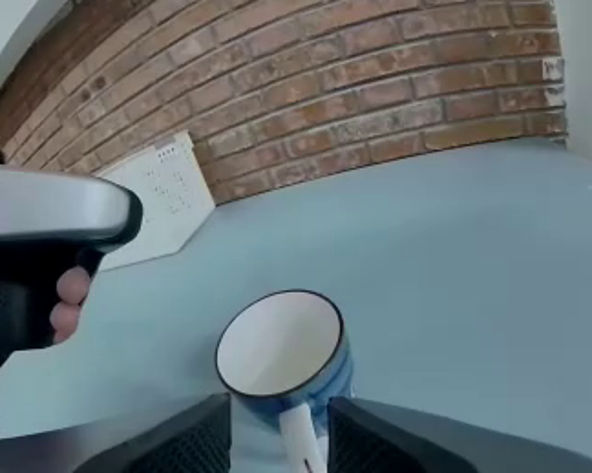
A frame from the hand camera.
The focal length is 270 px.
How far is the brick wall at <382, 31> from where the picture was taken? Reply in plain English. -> Roughly 48.2 cm.
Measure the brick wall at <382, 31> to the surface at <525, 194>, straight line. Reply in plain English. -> Roughly 39.7 cm.
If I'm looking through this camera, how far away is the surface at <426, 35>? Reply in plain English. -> 47.0 cm or so.
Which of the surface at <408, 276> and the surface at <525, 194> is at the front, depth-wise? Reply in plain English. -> Looks like the surface at <408, 276>.
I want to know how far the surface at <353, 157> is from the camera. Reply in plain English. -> Looks like 62.4 cm.
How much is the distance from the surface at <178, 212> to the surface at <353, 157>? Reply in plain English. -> approx 41.1 cm
